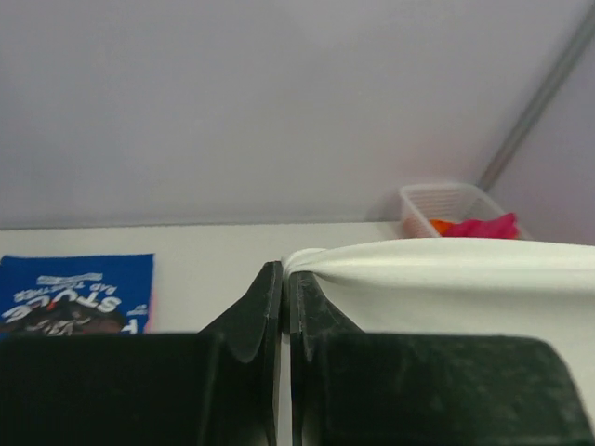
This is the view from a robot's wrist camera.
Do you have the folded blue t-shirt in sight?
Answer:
yes
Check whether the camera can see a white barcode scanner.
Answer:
no
